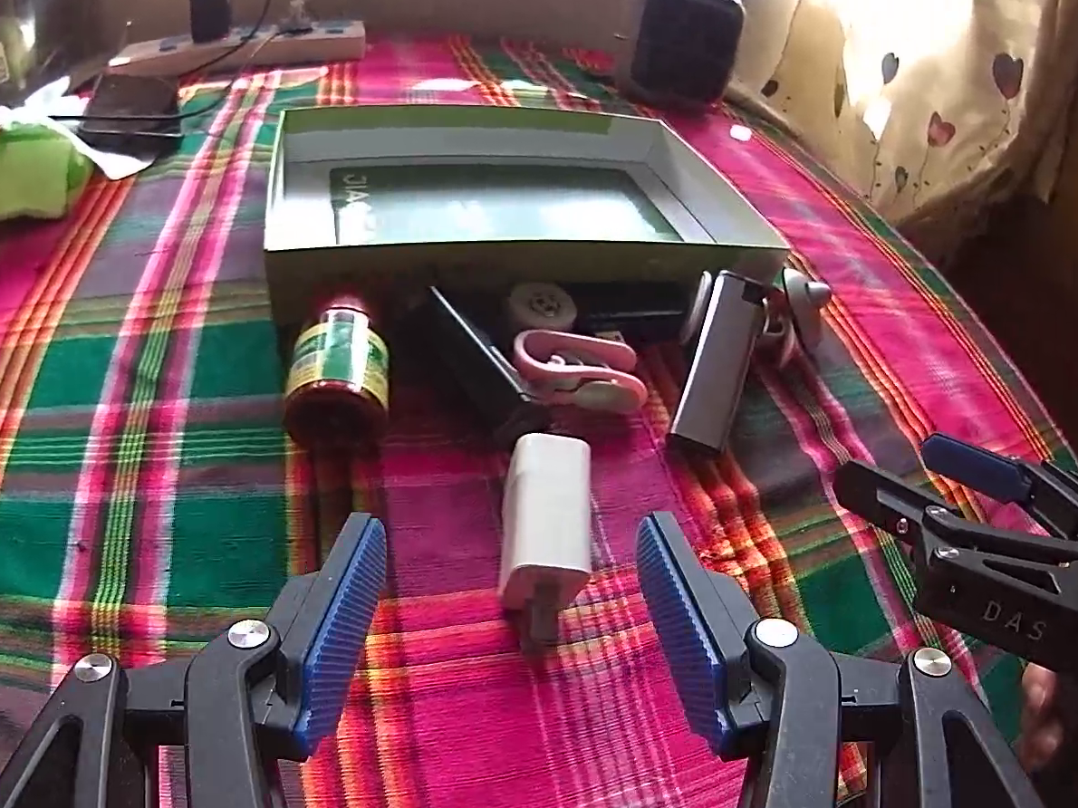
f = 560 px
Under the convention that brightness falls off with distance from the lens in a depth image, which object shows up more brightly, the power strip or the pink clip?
The pink clip
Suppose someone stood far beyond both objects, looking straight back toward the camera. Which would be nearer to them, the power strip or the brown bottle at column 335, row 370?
The power strip
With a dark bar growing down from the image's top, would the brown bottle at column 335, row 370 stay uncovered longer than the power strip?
Yes
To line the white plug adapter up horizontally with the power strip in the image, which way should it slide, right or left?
Left
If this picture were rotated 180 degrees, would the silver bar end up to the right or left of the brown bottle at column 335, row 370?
Left
